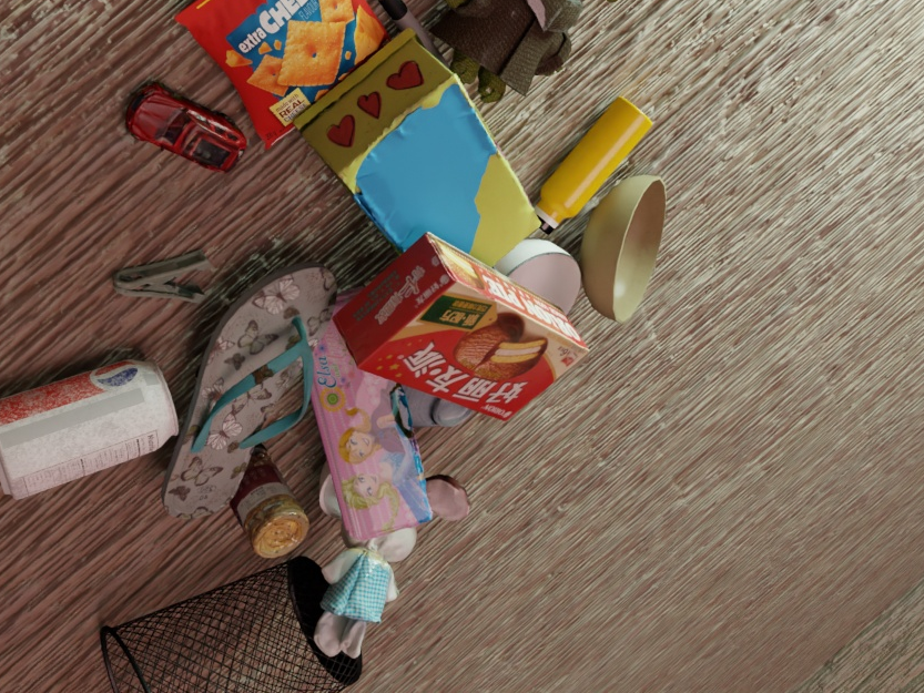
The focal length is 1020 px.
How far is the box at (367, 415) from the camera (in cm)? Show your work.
Edge pixels: (329, 315), (388, 533)
Actual size ≈ 20.7 cm
Apparent size = sqrt((388 - 329)^2 + (533 - 315)^2) = 226 px
Depth = focal length * actual size / apparent size = 1020 * 20.7 / 226 = 93.4 cm
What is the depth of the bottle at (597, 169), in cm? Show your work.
Edge pixels: (640, 109), (542, 226)
Actual size ≈ 14.6 cm
Apparent size = sqrt((640 - 542)^2 + (226 - 109)^2) = 153 px
Depth = focal length * actual size / apparent size = 1020 * 14.6 / 153 = 97.3 cm
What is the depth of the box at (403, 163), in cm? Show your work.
Edge pixels: (353, 72), (504, 256)
Actual size ≈ 19.6 cm
Apparent size = sqrt((504 - 353)^2 + (256 - 72)^2) = 238 px
Depth = focal length * actual size / apparent size = 1020 * 19.6 / 238 = 84.0 cm
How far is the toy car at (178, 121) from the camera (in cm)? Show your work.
Edge pixels: (129, 101), (240, 156)
Actual size ≈ 9.0 cm
Apparent size = sqrt((240 - 129)^2 + (156 - 101)^2) = 124 px
Depth = focal length * actual size / apparent size = 1020 * 9.0 / 124 = 74.0 cm
